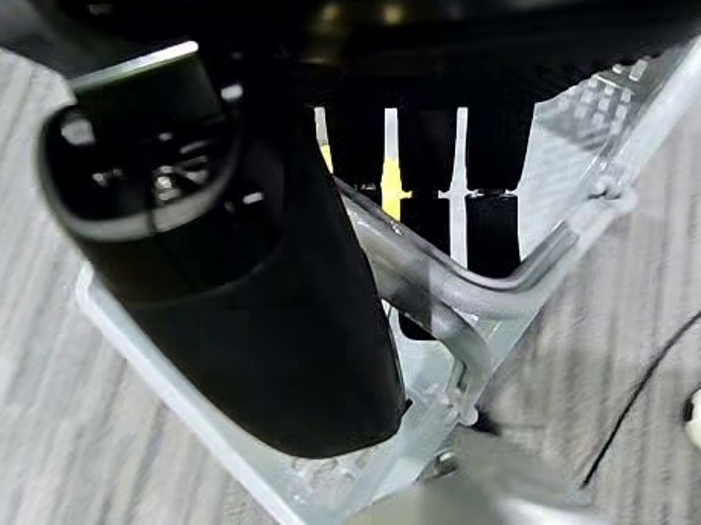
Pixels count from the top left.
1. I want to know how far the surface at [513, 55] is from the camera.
That's 5.9 centimetres.
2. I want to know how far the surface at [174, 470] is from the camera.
That's 61.0 centimetres.
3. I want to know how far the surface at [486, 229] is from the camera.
That's 12.8 centimetres.
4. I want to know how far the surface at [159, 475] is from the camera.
That's 61.1 centimetres.
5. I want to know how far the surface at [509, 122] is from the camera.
That's 10.5 centimetres.
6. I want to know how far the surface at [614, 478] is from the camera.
That's 54.4 centimetres.
